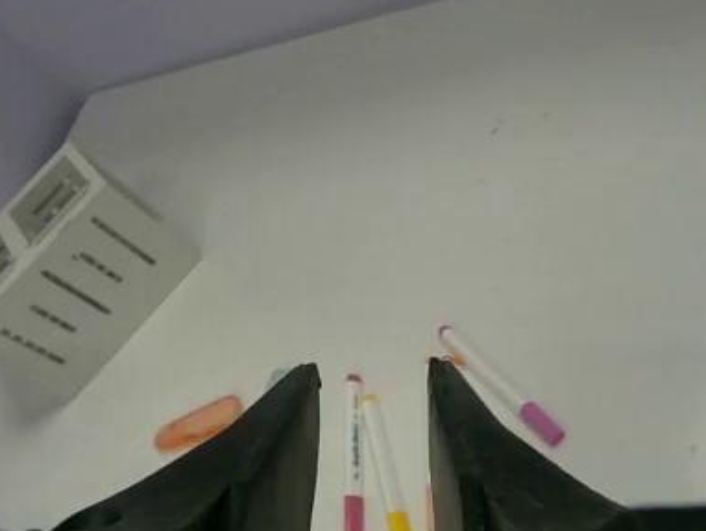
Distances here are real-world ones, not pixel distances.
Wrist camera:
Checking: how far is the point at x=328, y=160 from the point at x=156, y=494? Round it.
63 cm
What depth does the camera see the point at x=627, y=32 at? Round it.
60 cm
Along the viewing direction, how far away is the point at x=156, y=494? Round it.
8 cm
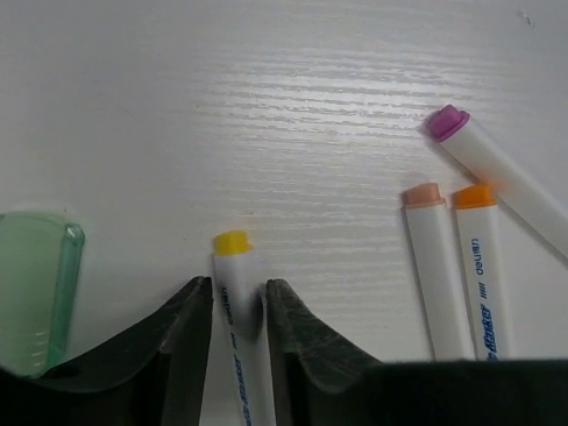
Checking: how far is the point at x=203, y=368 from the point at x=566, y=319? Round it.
13 cm
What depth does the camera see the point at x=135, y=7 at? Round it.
15 cm
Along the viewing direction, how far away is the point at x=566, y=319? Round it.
16 cm
